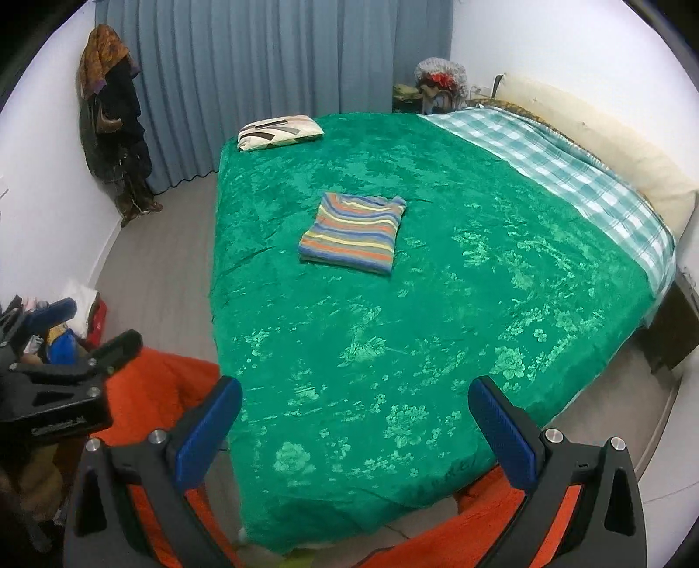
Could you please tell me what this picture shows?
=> It shows a bedroom with a bed under a green floral cover, seen from a camera with gripper jaws at the bottom of the view.
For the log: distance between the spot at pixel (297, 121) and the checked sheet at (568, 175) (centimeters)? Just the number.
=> 141.6
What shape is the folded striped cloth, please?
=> Roughly rectangular
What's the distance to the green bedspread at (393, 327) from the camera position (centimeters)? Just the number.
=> 43.3
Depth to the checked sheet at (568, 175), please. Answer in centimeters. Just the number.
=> 93.9
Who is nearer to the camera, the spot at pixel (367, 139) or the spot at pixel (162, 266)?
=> spot at pixel (367, 139)
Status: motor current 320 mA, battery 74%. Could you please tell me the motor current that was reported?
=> The reported motor current is 320 mA.
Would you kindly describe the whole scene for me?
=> A bed with a green floral cover fills the middle of the room, with a folded striped cloth lying on it and a checked sheet near the headboard. Grey-blue curtains hang at the back, and dark clothing hangs on the white wall to the left. Gripper parts with blue pads and some orange fabric are visible in the foreground.
